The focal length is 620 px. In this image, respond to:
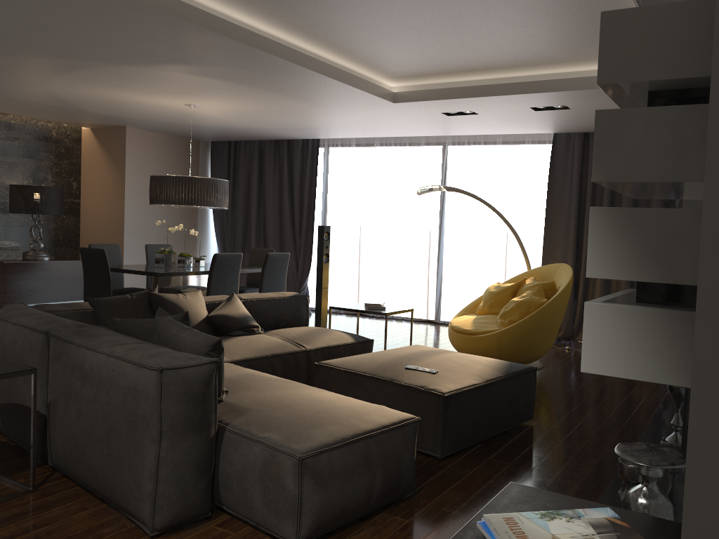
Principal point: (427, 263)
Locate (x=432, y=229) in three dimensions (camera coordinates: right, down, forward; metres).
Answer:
(0.07, -0.47, 8.51)

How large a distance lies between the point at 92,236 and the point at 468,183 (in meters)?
5.33

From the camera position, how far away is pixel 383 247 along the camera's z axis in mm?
8780

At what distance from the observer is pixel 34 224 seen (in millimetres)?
7940

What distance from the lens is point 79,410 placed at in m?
2.68

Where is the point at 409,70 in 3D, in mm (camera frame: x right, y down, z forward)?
(-157, -1725, 5524)

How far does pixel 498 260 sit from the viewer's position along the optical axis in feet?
26.9

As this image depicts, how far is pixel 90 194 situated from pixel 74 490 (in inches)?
273

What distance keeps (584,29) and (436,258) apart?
4.66m

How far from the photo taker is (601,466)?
11.2ft

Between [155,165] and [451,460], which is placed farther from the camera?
[155,165]

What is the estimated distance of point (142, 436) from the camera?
94.9 inches

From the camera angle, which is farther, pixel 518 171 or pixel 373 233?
pixel 373 233

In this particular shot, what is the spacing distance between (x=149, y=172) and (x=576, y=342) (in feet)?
20.5

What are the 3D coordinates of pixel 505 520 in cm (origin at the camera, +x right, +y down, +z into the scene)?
(18, 58, 140)

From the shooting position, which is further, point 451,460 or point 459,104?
point 459,104

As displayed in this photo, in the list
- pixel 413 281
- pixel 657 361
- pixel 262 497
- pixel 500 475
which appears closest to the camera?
pixel 657 361

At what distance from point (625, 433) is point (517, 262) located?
13.6ft

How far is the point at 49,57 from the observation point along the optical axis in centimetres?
491

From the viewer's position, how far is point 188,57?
473cm

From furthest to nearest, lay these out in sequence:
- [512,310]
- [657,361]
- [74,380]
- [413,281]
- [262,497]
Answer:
[413,281] → [512,310] → [74,380] → [262,497] → [657,361]

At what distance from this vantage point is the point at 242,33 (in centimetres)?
428

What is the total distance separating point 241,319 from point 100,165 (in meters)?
5.48
